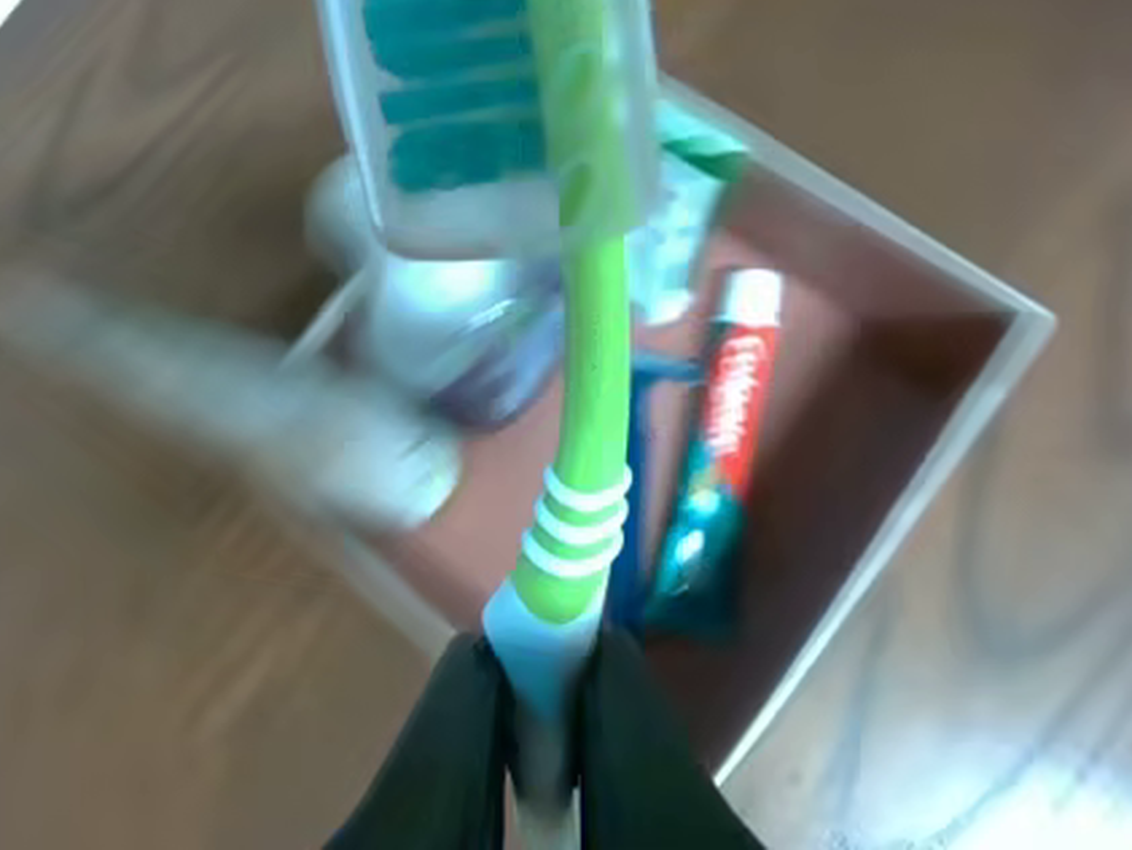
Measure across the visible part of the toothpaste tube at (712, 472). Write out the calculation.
Real span ≈ 14.6 cm
Edge pixels: (688, 633), (743, 271)
Span in pixels = sqrt((743 - 688)^2 + (633 - 271)^2) = 366 px
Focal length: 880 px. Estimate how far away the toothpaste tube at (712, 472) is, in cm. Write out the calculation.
Depth = focal length * real span / span in pixels = 880 * 14.6 / 366 = 35.1 cm
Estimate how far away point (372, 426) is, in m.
0.28
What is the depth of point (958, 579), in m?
0.33
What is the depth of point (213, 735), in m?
0.37
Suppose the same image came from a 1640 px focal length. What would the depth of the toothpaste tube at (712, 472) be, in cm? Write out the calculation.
Depth = focal length * real span / span in pixels = 1640 * 14.6 / 366 = 65.4 cm
